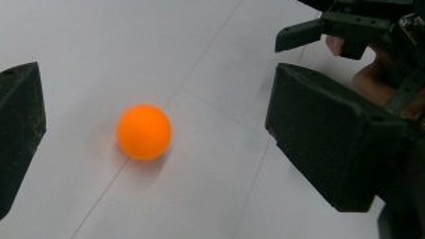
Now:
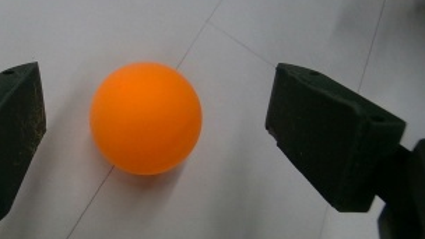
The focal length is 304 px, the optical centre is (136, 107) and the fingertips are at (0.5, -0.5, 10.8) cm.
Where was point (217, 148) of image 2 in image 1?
[192, 160]
